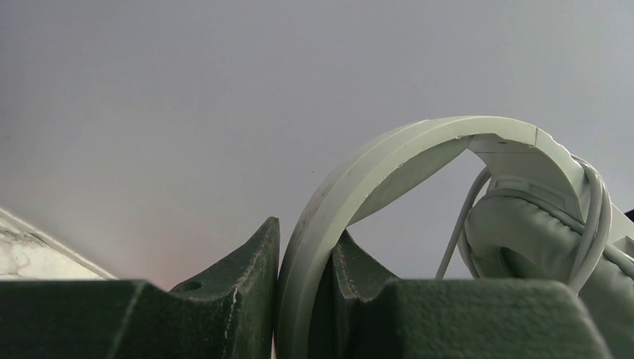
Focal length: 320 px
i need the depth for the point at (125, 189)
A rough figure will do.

60 cm

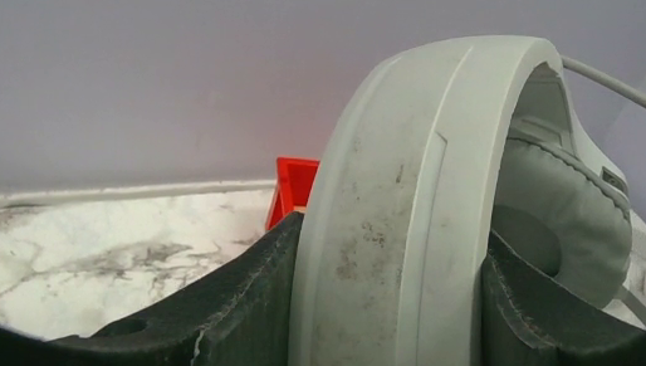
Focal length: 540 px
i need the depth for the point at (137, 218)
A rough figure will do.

57 cm

